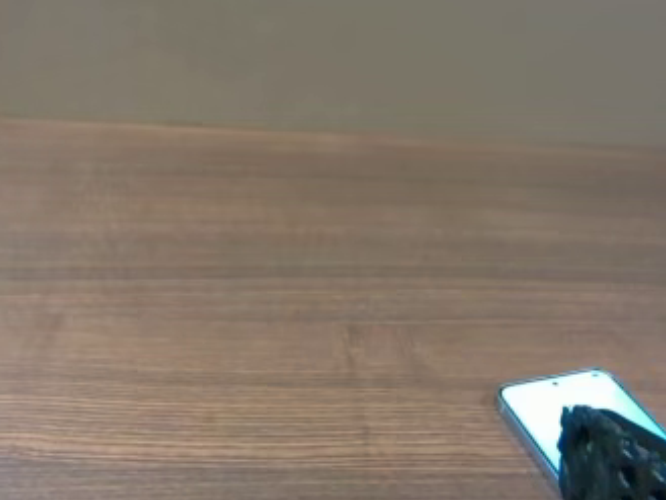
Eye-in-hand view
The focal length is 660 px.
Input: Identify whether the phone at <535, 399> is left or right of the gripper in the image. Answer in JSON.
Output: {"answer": "right"}
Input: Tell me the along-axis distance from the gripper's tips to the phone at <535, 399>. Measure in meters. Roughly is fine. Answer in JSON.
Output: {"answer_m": 0.19}
